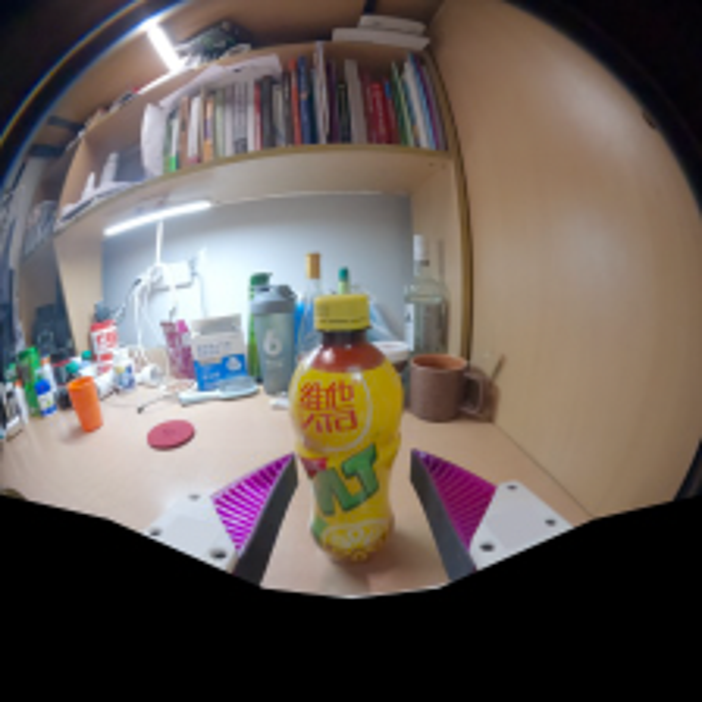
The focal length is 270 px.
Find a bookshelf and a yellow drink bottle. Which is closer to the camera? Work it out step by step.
Bookshelf: at (283, 126), depth ~ 37.5 cm
Yellow drink bottle: at (346, 440), depth ~ 13.1 cm
Depths: 13.1 < 37.5
Closer to the camera: yellow drink bottle
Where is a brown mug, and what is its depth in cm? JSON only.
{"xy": [443, 387], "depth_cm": 40.1}
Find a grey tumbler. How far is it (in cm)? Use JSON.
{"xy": [274, 333], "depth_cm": 50.4}
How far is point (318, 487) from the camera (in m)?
0.145
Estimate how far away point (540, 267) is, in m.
0.267
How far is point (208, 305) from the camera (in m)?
0.756
